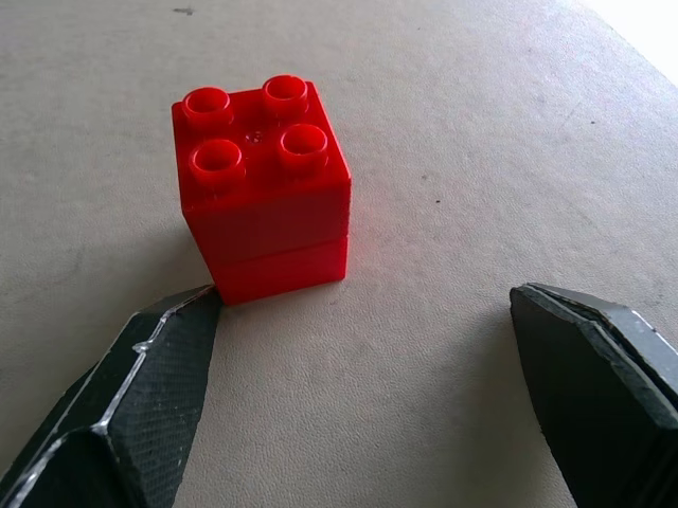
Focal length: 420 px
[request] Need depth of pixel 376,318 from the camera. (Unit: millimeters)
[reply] 101mm
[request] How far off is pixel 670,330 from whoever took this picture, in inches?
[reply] 4.0in
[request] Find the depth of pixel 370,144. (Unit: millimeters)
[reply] 131mm
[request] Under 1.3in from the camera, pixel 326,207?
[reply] nope
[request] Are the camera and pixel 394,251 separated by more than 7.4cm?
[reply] yep
